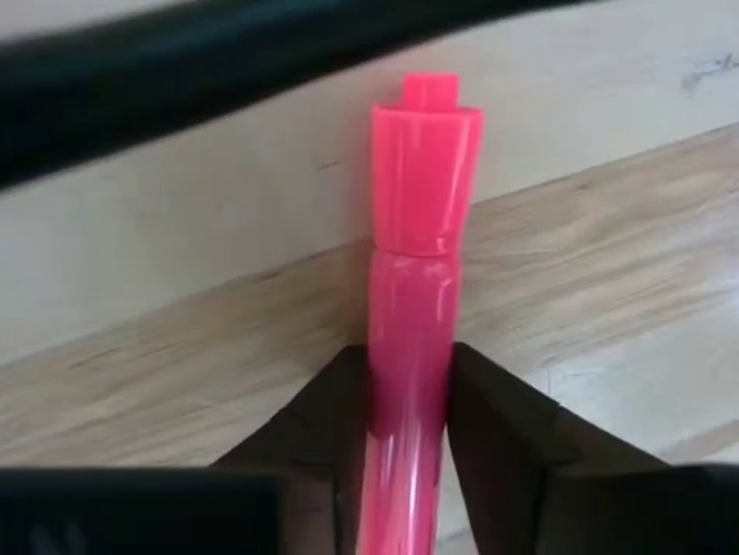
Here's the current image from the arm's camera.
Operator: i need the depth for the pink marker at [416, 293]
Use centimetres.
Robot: 7.8 cm
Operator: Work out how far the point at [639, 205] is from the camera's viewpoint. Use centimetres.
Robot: 8.6 cm
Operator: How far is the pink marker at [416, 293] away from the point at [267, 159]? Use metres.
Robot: 0.030 m
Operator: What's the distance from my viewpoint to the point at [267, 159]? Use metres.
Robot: 0.073 m
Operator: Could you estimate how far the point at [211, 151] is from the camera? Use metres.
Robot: 0.072 m
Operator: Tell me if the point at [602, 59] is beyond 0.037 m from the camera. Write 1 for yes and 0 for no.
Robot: 1
